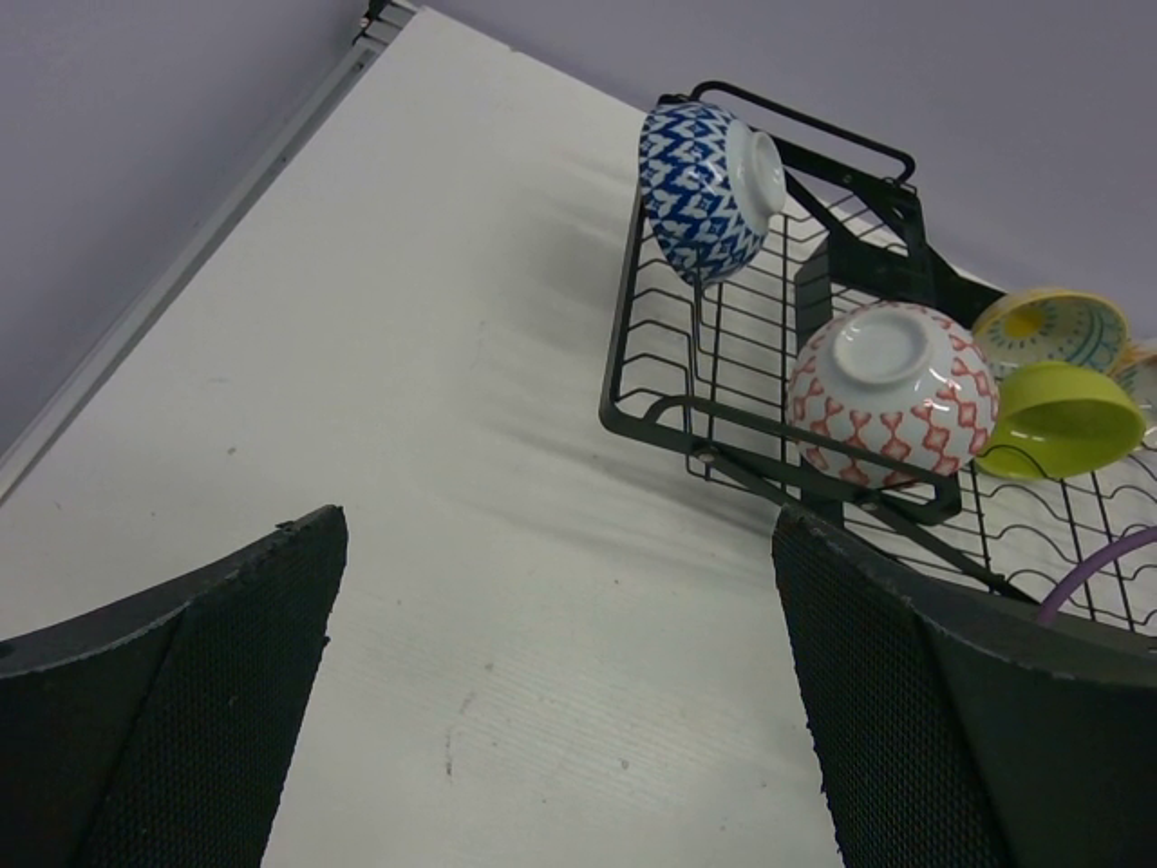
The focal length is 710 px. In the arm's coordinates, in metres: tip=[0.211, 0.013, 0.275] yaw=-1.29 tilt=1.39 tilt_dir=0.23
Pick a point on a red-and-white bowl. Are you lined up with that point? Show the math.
Red-and-white bowl: pixel (893, 380)
Spot straight below the gripper: (421, 739)
Offset right in the picture ≈ 0.203 m
Offset up in the picture ≈ 0.156 m
Picture right, in the arm's axes = (cos(yaw), sin(yaw)) = (cos(-1.29), sin(-1.29)) = (0.277, -0.961)
Picture up, in the arm's axes = (-sin(yaw), cos(yaw)) = (0.961, 0.277)
Move = offset right × picture right + offset up × picture up = 0.203 × (0.277, -0.961) + 0.156 × (0.961, 0.277) = (0.206, -0.152) m
Target = tip + move = (0.211, 0.013) + (0.206, -0.152) = (0.417, -0.139) m
Length of the move = √(0.206² + (-0.152)²) = 0.256 m
Lined up (within 0.02 m)? 0.256 ≥ 0.02, so no
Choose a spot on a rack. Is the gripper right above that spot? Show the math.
Rack: pixel (693, 375)
Spot straight below the gripper: (421, 739)
Offset right in the picture ≈ 0.125 m
Offset up in the picture ≈ 0.190 m
Picture right, in the arm's axes = (cos(yaw), sin(yaw)) = (cos(-1.29), sin(-1.29)) = (0.277, -0.961)
Picture up, in the arm's axes = (-sin(yaw), cos(yaw)) = (0.961, 0.277)
Move = offset right × picture right + offset up × picture up = 0.125 × (0.277, -0.961) + 0.190 × (0.961, 0.277) = (0.217, -0.067) m
Target = tip + move = (0.211, 0.013) + (0.217, -0.067) = (0.428, -0.054) m
Length of the move = √(0.217² + (-0.067)²) = 0.227 m
Lined up (within 0.02 m)? 0.227 ≥ 0.02, so no
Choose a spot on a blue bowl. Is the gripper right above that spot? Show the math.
Blue bowl: pixel (709, 172)
Spot straight below the gripper: (421, 739)
Offset right in the picture ≈ 0.109 m
Offset up in the picture ≈ 0.274 m
Picture right, in the arm's axes = (cos(yaw), sin(yaw)) = (cos(-1.29), sin(-1.29)) = (0.277, -0.961)
Picture up, in the arm's axes = (-sin(yaw), cos(yaw)) = (0.961, 0.277)
Move = offset right × picture right + offset up × picture up = 0.109 × (0.277, -0.961) + 0.274 × (0.961, 0.277) = (0.294, -0.029) m
Target = tip + move = (0.211, 0.013) + (0.294, -0.029) = (0.505, -0.016) m
Length of the move = √(0.294² + (-0.029)²) = 0.295 m
Lined up (within 0.02 m)? 0.295 ≥ 0.02, so no
